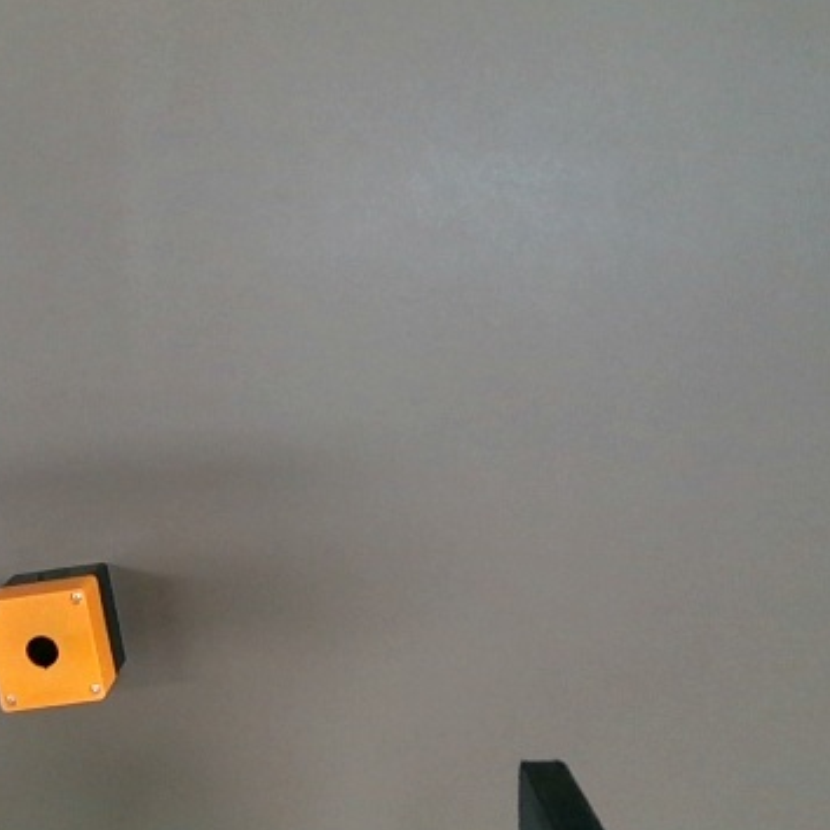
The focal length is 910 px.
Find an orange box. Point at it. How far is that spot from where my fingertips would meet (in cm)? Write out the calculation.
Where the fingertips would meet: at (252, 777), depth ≈ 16.4 cm
Orange box: at (55, 643), depth ≈ 59.5 cm
Forward = object depth - fingertip depth = 59.5 - 16.4 = 43.1 cm
Right of the fingertips ≈ -15.8 cm
Down from the fingertips ≈ 7.0 cm
Total distance = √(forward² + right² + down²) = √(43.1² + (-15.8)² + 7.0²) = 46.4 cm
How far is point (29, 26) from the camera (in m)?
0.594
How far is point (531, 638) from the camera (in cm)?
65.0
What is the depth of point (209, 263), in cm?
61.5
